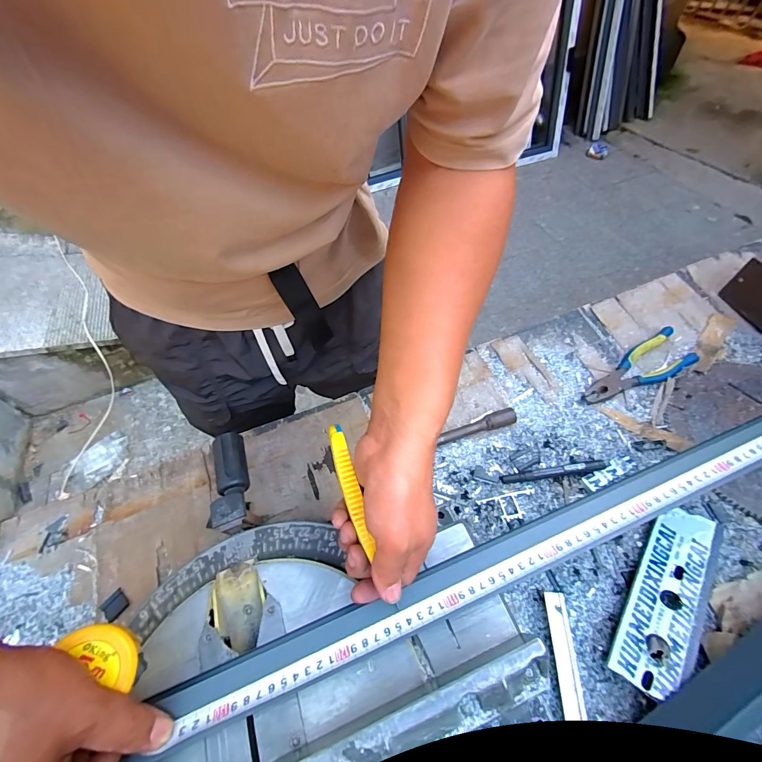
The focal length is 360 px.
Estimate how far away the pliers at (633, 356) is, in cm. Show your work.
Edge pixels: (581, 400), (698, 356)
Physical span parallel to the image plane ≈ 19.0 cm
Span in pixels = √((698 - 581)² + (400 - 356)²) = 125 px
Distance = focal length × physical span / span in pixels = 360 × 19.0 / 125 = 54.7 cm
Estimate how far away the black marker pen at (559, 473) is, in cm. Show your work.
Edge pixels: (500, 482), (607, 464)
Physical span parallel to the image plane ≈ 14.0 cm
Span in pixels = √((607 - 500)² + (482 - 464)²) = 109 px
Distance = focal length × physical span / span in pixels = 360 × 14.0 / 109 = 46.2 cm
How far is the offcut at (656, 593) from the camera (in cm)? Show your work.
Edge pixels: (697, 515), (642, 692)
Physical span parallel to the image plane ≈ 20.1 cm
Span in pixels = √((697 - 642)² + (692 - 515)²) = 185 px
Distance = focal length × physical span / span in pixels = 360 × 20.1 / 185 = 39.1 cm
